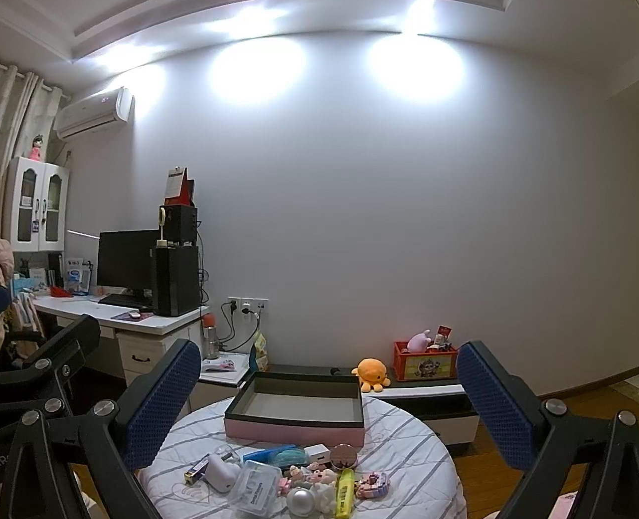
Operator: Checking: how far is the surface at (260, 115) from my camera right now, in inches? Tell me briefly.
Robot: The z-distance from the camera to the surface at (260, 115) is 67.6 inches.
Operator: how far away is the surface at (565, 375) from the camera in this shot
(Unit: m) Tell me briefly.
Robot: The surface at (565, 375) lies at roughly 1.574 metres from the camera.
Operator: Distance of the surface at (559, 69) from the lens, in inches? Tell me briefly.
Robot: From where the picture was taken, the surface at (559, 69) is about 59.3 inches away.
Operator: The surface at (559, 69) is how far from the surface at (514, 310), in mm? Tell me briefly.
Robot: Measured in 3D, the distance from the surface at (514, 310) to the surface at (559, 69) is 1954 millimetres.
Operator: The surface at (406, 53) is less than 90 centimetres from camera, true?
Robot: No
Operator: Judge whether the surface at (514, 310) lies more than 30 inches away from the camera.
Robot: Yes
